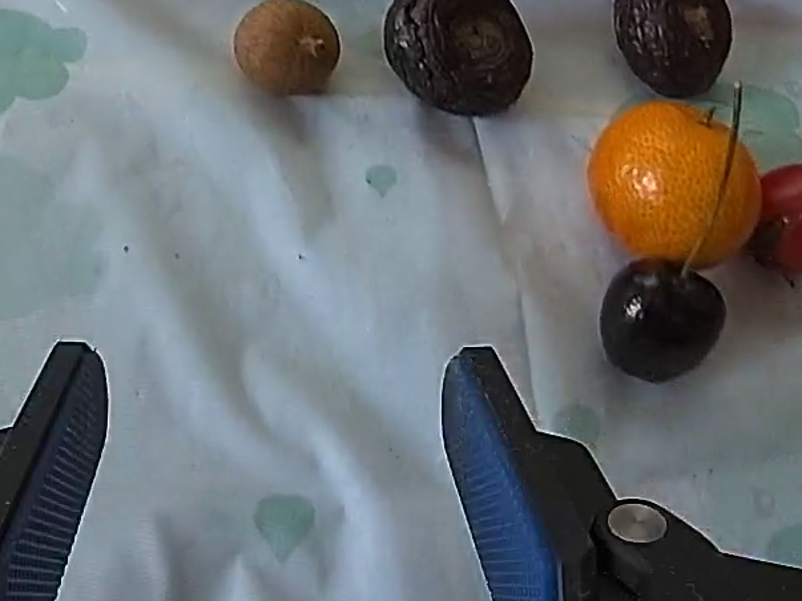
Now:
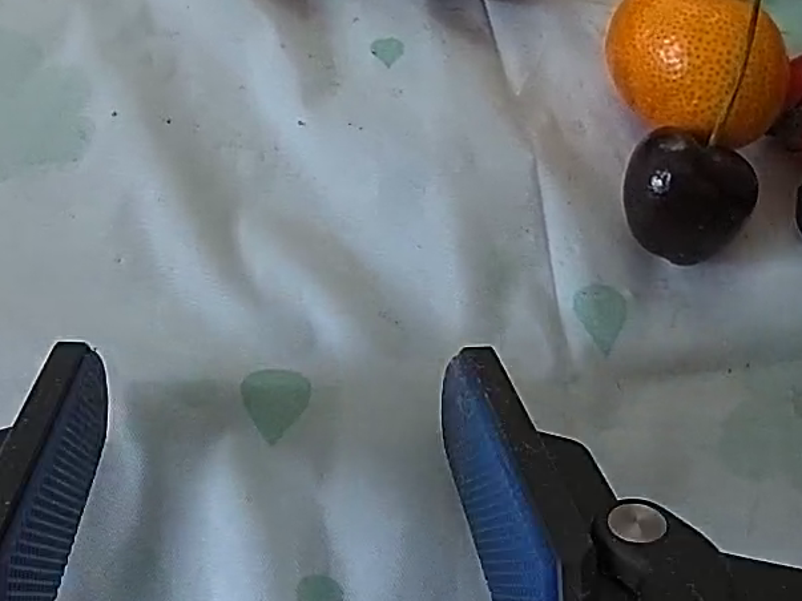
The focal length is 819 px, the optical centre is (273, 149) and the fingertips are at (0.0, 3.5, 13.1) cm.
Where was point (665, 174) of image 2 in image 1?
[639, 304]
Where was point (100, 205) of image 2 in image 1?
[118, 341]
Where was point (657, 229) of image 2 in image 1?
[631, 352]
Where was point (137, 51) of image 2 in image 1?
[145, 184]
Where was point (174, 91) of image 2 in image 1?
[182, 225]
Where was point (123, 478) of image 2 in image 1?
[149, 591]
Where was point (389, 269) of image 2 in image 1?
[385, 402]
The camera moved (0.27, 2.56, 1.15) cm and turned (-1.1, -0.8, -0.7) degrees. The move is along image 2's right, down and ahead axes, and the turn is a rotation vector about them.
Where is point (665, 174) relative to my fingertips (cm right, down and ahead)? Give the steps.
In image 1: (639, 304)
Lens distortion: too large to triangulate
Depth by eye ≈ 13.9 cm
Right of the camera ≈ 7.2 cm
Down from the camera ≈ 0.5 cm
From the fingertips = (right, down, depth) - fingertips = (7.2, 0.5, 13.9) - (0.0, 3.5, 13.1) = (7.2, -3.0, 0.8) cm
If I closed now, would that point be between the fingertips? no
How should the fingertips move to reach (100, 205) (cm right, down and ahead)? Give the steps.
In image 1: (118, 341)
Lens distortion: small
With the camera's turn undone = (118, 341) rotated by (1.1, 0.8, 0.7) degrees = (128, 322)
Shift in y = 322 - 205 = 117 px
Pixels from centre = 322 - 149 = 173 px
Depth = (focal length * move down - pixels from centre * move ahead) / shift = (819 * 2.56 - 173 * 1.15) / 117 = (2096.64 - 198.95) / 117 = 1897.69 / 117 = 16.2 cm
Right of the camera = (x - centre x) * depth / focal length = (100 - 273) * 16.2 / 819 = -3.4 cm
Down from the camera = (y - centre y) * depth / focal length = (205 - 149) * 16.2 / 819 = 1.1 cm
From the fingertips = (right, down, depth) - fingertips = (-3.4, 1.1, 16.2) - (0.0, 3.5, 13.1) = (-3.4, -2.4, 3.1) cm
If I closed now, would that point be between the fingertips? no
